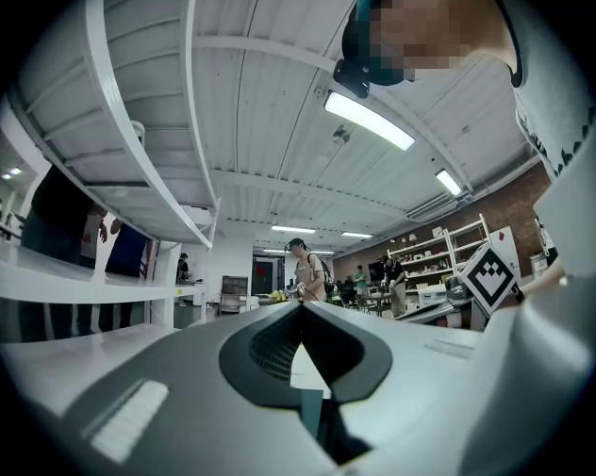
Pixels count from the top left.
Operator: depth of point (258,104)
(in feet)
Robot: 3.8ft
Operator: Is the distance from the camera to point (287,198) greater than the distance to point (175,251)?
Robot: Yes
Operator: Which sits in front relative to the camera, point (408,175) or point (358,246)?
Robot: Point (408,175)
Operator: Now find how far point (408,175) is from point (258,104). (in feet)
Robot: 9.0ft
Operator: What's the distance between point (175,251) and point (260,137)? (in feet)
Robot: 5.6ft
